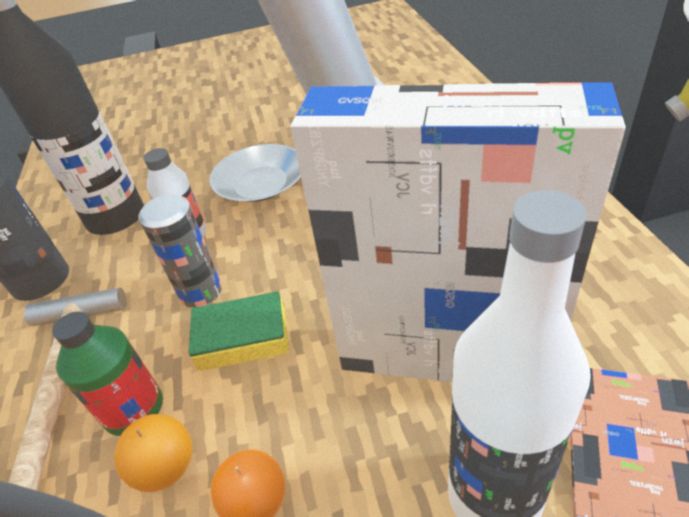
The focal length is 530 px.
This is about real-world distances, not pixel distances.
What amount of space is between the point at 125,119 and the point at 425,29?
2.105ft

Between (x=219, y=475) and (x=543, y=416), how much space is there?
0.873 feet

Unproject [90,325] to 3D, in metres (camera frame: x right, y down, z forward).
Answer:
(-0.216, 0.057, 0.452)

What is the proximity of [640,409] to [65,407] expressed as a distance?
0.556 meters

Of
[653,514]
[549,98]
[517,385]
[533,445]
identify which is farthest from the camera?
[653,514]

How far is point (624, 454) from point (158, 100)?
3.186ft

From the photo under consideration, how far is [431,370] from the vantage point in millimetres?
510

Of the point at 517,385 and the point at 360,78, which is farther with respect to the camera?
the point at 360,78

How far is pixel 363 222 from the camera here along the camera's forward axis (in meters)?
0.395

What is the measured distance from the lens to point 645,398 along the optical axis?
1.549ft

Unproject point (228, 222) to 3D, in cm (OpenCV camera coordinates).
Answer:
(-16.1, -5.0, 74.0)

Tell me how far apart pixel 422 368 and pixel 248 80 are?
2.502 ft

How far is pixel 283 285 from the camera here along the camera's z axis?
640mm

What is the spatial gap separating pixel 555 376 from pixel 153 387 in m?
0.394

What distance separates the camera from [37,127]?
63.4 centimetres

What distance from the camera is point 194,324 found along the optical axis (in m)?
0.568

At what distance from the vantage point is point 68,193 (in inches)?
27.87

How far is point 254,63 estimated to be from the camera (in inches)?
43.89

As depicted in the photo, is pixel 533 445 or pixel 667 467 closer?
pixel 533 445

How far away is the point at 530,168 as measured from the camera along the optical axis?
33.4 centimetres

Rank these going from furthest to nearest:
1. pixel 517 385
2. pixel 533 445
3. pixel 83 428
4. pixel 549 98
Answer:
pixel 83 428, pixel 549 98, pixel 533 445, pixel 517 385

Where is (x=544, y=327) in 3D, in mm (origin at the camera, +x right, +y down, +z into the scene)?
(99, 34, 263)

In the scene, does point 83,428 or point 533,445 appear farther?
point 83,428
